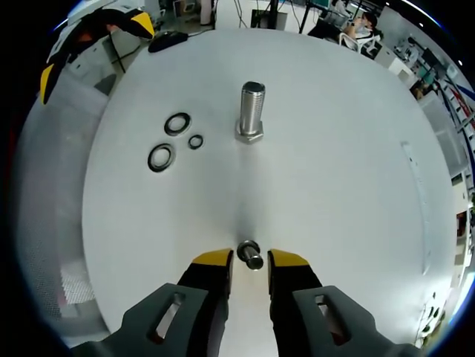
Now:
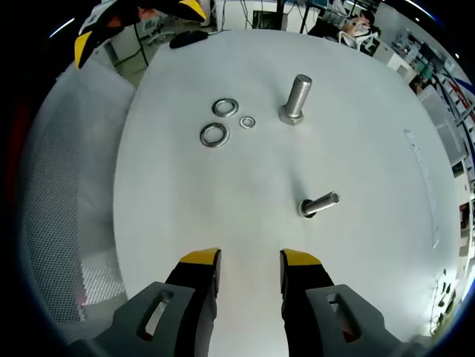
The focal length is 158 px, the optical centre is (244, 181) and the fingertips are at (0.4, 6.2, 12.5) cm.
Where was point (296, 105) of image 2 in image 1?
[251, 120]
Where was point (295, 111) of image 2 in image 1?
[251, 128]
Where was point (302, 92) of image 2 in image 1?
[254, 105]
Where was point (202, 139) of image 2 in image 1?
[150, 162]
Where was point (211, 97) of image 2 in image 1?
[168, 112]
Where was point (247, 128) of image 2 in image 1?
[195, 148]
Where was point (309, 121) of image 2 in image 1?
[272, 137]
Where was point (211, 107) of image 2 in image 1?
[163, 124]
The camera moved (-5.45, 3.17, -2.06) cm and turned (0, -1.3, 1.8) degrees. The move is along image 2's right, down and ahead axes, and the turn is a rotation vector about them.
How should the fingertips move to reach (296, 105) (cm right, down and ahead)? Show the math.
Match in image 1: (251, 120)
Lens distortion: too large to triangulate
Depth by eye ≈ 16.2 cm
Right of the camera ≈ 6.1 cm
Down from the camera ≈ -9.0 cm
From the fingertips = (right, down, depth) − fingertips = (6.1, -9.0, 16.2) − (0.4, 6.2, 12.5) = (5.7, -15.2, 3.7) cm
Between the fingers? no
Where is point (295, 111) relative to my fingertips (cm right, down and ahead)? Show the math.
Match in image 1: (251, 128)
Lens distortion: too large to triangulate
Depth by eye ≈ 17.1 cm
Right of the camera ≈ 6.2 cm
Down from the camera ≈ -8.5 cm
From the fingertips = (right, down, depth) − fingertips = (6.2, -8.5, 17.1) − (0.4, 6.2, 12.5) = (5.8, -14.7, 4.6) cm
Between the fingers? no
